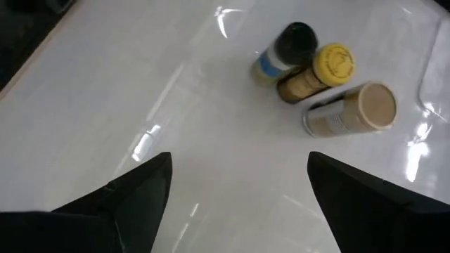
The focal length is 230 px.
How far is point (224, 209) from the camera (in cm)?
31.1
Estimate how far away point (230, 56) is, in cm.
34.5
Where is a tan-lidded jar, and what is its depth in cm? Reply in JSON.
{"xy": [361, 111], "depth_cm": 25.3}
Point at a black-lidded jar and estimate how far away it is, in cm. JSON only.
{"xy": [288, 55], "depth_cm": 25.5}
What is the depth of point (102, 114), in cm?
28.9
